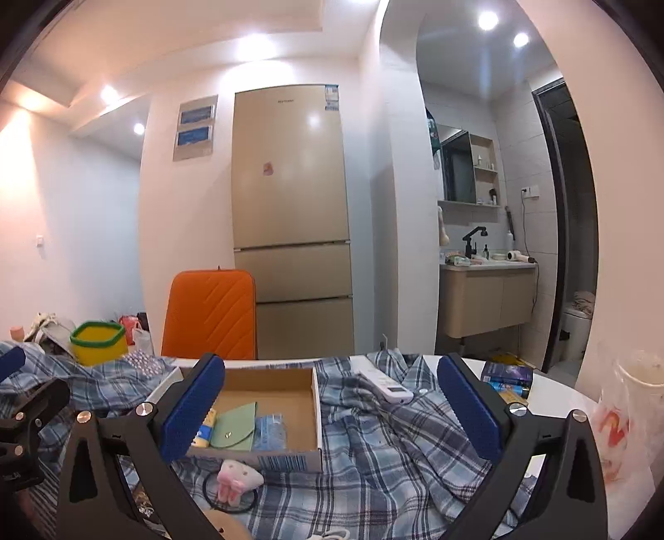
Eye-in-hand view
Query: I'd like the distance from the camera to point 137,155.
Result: 2.41 meters.
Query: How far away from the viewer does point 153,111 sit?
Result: 1.30 meters.
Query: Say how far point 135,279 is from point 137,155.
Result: 1.70 meters.
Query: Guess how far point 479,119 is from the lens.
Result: 1.58 meters.
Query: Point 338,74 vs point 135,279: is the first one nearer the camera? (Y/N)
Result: Y.
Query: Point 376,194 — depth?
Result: 1.49 meters.
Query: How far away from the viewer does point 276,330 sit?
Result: 1.13 meters.
